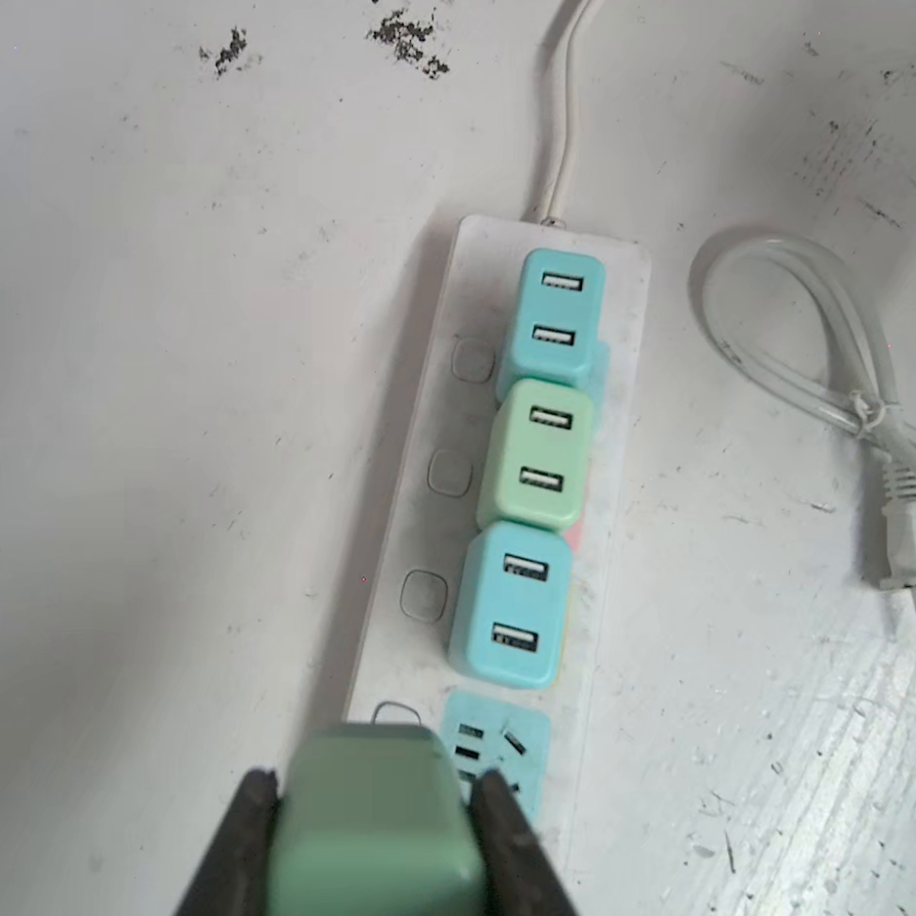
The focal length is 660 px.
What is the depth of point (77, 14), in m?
0.36
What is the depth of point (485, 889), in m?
0.07
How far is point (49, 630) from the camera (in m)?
0.27
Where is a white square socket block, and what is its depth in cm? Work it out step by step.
Location: (404, 672)
Endpoints: (391, 516), (612, 555)
Size in pixels = sqrt((612 - 391)^2 + (555 - 516)^2) = 224 px
Real size ≈ 7.8 cm
Distance = focal length * real size / size in pixels = 660 * 7.8 / 224 = 23.0 cm
